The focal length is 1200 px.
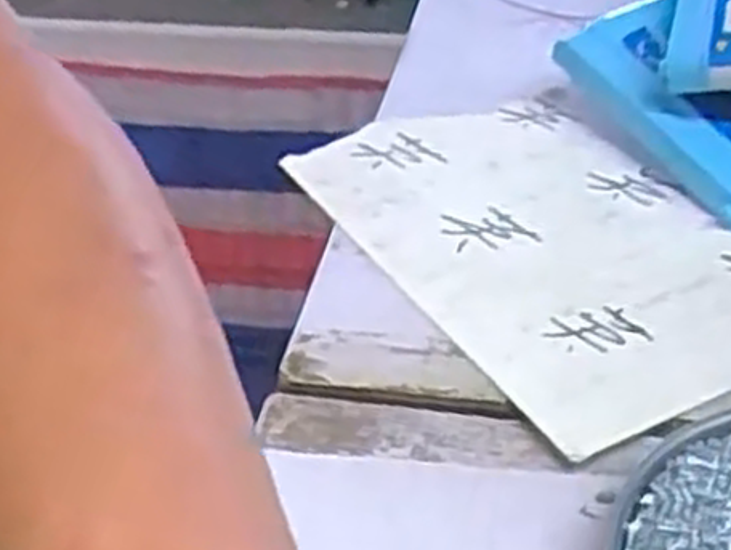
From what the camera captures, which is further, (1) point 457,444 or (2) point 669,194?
(2) point 669,194

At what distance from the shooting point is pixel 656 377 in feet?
1.345

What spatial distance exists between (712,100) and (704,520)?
213 mm

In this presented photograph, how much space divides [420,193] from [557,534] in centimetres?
18.6

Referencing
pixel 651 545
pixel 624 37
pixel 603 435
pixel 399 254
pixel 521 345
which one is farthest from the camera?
pixel 624 37

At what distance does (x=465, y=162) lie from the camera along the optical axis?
0.532 m

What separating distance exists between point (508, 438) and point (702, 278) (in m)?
0.115

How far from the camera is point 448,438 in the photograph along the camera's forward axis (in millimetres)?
402

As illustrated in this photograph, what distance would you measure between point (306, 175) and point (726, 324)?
0.623 ft

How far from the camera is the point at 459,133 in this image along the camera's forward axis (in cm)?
55.3

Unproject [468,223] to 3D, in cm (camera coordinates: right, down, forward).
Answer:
(4.3, -2.1, 49.2)

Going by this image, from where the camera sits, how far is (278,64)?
1.223m

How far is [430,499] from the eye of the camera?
390 millimetres

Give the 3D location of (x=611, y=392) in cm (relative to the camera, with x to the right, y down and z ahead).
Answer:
(8.4, 4.0, 40.6)

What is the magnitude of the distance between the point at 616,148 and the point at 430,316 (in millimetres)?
147

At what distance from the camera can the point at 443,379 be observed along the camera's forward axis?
16.51 inches

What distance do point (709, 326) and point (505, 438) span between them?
93mm

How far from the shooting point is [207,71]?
1.248 m

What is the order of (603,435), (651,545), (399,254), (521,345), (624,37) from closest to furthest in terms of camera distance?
1. (651,545)
2. (603,435)
3. (521,345)
4. (399,254)
5. (624,37)

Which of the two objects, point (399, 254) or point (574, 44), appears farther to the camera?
point (574, 44)

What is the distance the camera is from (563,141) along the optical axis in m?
0.546

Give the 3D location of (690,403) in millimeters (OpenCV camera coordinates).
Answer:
(109, 43, 399)

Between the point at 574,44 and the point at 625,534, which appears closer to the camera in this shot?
the point at 625,534
